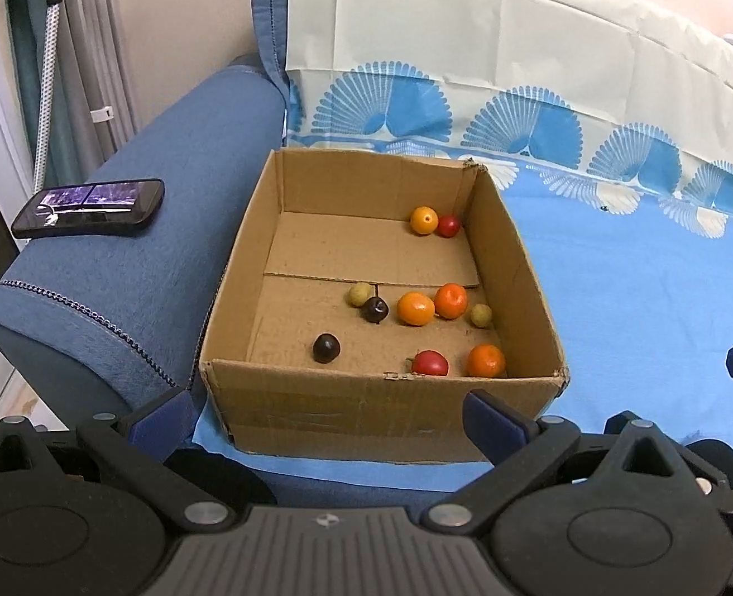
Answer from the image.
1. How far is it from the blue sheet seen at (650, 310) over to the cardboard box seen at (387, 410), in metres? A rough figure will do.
0.48 metres
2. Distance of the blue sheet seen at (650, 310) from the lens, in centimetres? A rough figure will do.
Estimated at 54 centimetres.
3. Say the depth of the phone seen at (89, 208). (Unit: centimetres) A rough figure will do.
Roughly 33 centimetres from the viewpoint.
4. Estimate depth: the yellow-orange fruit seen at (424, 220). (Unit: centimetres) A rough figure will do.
55 centimetres, roughly.
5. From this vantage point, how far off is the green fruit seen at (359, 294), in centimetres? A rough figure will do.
Somewhere near 46 centimetres.
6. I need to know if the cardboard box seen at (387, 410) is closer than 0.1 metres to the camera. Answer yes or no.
no
